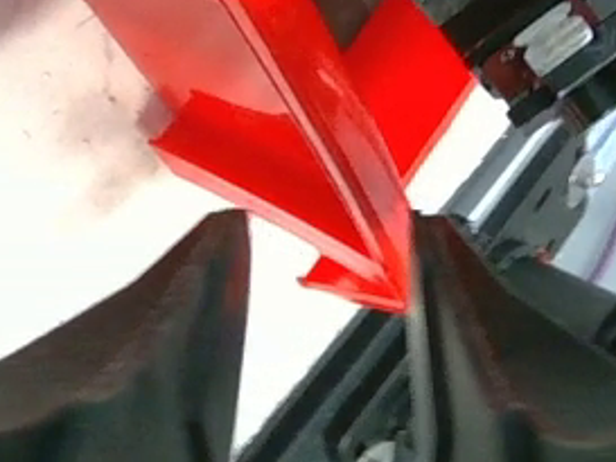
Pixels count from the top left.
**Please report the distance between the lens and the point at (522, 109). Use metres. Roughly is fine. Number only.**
0.13

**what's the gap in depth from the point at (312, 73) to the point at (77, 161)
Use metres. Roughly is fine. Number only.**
0.08

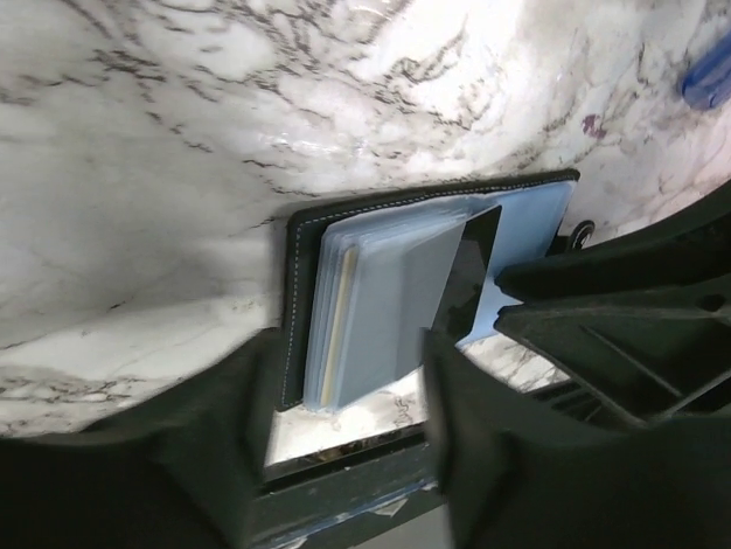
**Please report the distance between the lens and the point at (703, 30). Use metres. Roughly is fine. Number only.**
0.22

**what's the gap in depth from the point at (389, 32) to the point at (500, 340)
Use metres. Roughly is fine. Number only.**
0.17

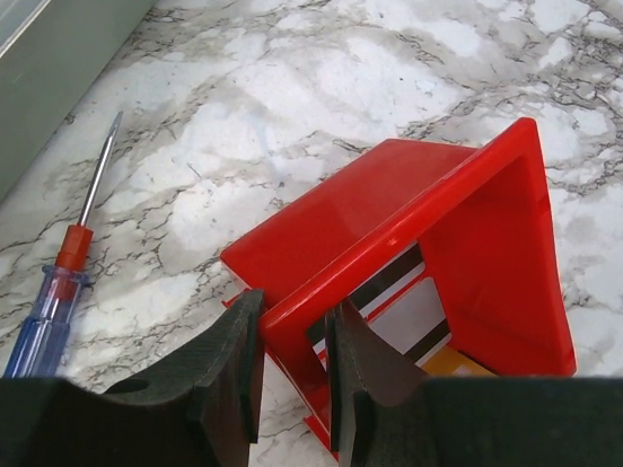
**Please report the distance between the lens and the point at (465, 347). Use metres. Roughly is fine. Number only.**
0.25

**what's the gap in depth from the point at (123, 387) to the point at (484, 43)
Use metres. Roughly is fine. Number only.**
0.28

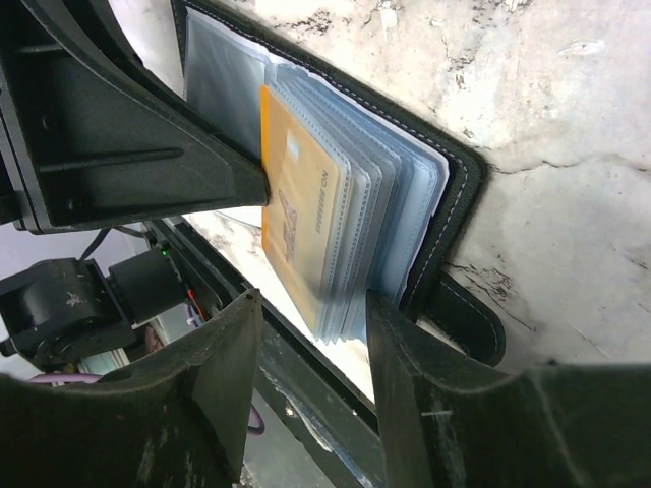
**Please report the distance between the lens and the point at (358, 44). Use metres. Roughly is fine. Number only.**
0.12

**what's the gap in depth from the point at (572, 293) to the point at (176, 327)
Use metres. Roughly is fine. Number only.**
0.47

